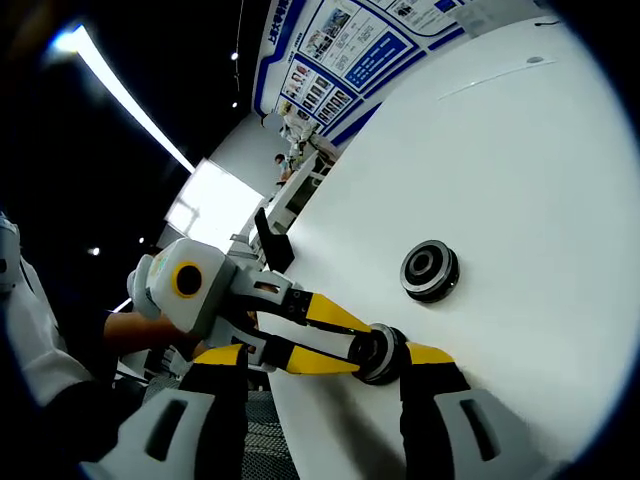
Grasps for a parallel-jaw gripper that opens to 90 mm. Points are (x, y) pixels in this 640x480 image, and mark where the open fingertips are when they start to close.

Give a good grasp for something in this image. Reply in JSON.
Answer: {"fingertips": [[400, 307], [462, 241]]}

